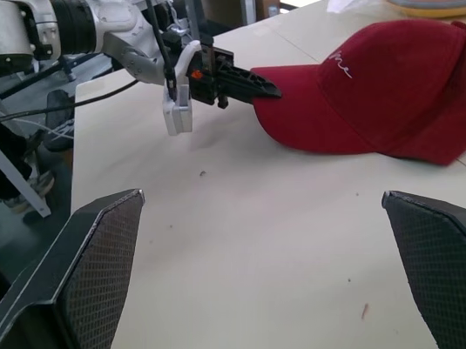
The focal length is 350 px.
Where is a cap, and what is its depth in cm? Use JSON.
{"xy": [407, 90], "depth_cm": 34.9}
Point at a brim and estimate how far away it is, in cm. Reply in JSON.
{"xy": [300, 121], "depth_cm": 38.9}
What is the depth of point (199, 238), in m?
0.33
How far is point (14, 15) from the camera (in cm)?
31.8
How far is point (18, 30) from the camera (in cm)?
32.0
